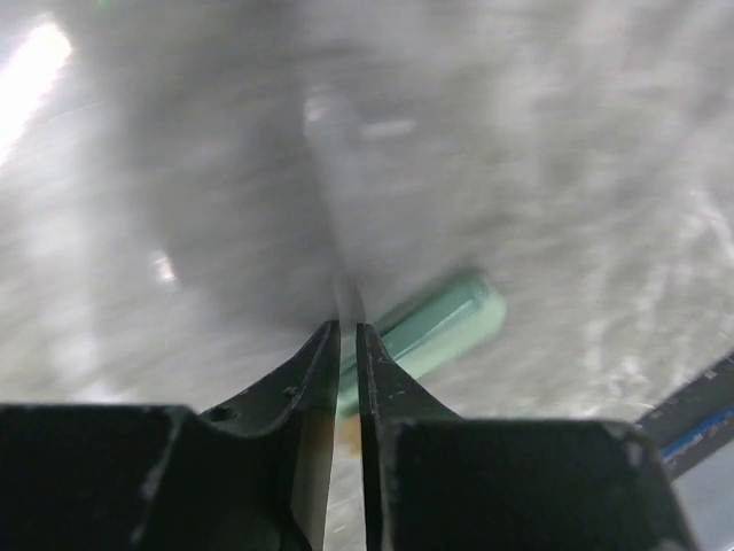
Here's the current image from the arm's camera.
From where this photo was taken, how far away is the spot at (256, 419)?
Somewhere near 2.8 inches.
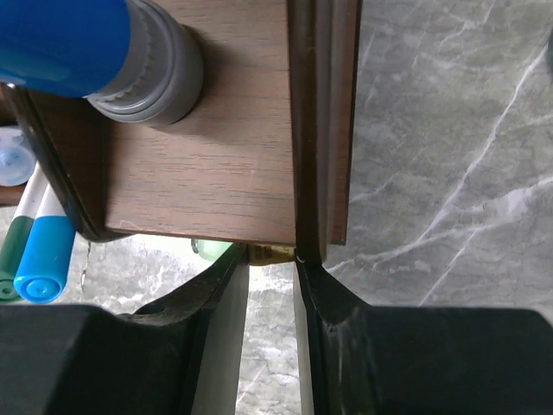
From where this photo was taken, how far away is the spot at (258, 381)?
Somewhere near 8.2 inches.
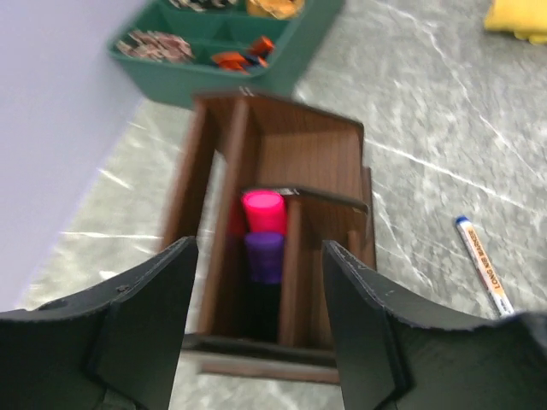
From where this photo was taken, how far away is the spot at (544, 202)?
Somewhere near 11.8 inches.
